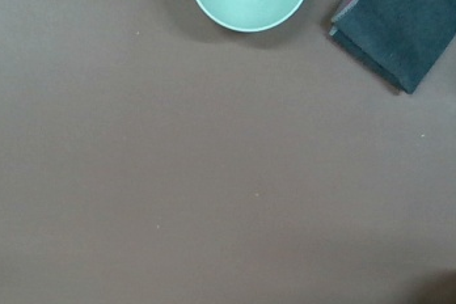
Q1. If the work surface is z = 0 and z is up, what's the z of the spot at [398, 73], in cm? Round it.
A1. 2 cm.

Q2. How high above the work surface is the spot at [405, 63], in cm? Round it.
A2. 2 cm.

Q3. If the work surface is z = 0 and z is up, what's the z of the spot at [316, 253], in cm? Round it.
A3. 0 cm.

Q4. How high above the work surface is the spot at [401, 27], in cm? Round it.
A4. 2 cm.

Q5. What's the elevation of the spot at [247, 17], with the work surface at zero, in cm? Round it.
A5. 2 cm.

